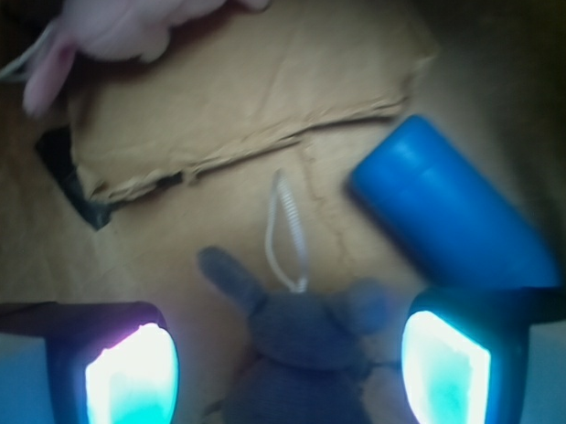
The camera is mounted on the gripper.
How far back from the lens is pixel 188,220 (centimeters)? ~13 cm
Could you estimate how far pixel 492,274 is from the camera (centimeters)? ~9 cm
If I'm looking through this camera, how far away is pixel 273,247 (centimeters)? ~13 cm
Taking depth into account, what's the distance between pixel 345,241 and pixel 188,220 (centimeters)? ~7 cm
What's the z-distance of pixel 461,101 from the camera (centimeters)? ~12 cm
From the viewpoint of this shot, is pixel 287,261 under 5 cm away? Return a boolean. False
